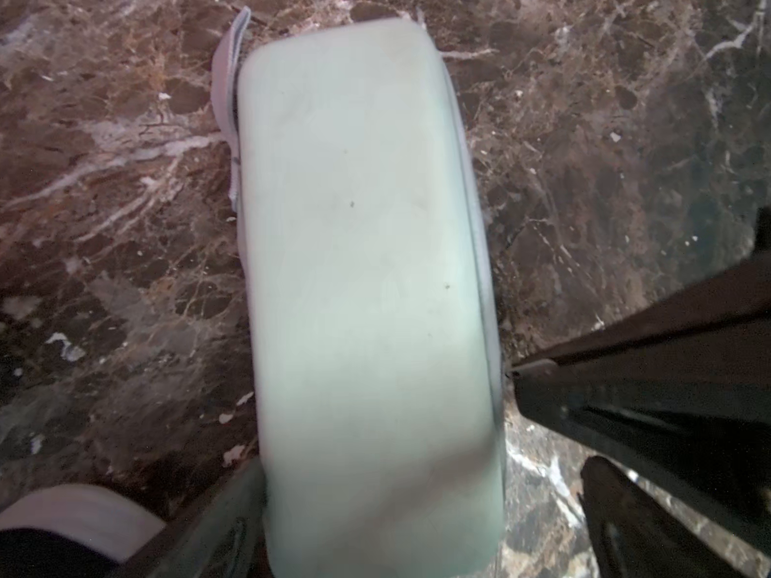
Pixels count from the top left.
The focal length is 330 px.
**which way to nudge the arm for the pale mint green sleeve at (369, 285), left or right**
Left, I think.

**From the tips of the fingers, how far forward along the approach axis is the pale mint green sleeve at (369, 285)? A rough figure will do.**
I'd say 3 cm.

